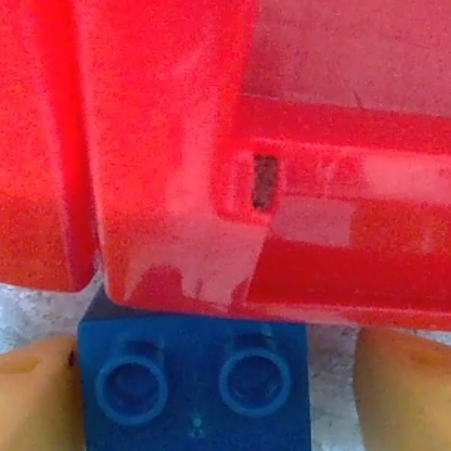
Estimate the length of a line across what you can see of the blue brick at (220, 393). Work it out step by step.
Physical size ~ 3.1 cm
Edge pixels: (82, 393), (308, 393)
Size in the image = 308 - 82 = 226 px
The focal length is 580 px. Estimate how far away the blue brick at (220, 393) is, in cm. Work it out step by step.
Depth = focal length * physical size / size in the image = 580 * 3.1 / 226 = 8.0 cm
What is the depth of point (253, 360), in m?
0.080
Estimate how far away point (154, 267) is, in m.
0.062
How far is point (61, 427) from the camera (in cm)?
7.8
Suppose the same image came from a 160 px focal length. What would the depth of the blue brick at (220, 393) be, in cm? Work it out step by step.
Depth = focal length * physical size / size in the image = 160 * 3.1 / 226 = 2.2 cm
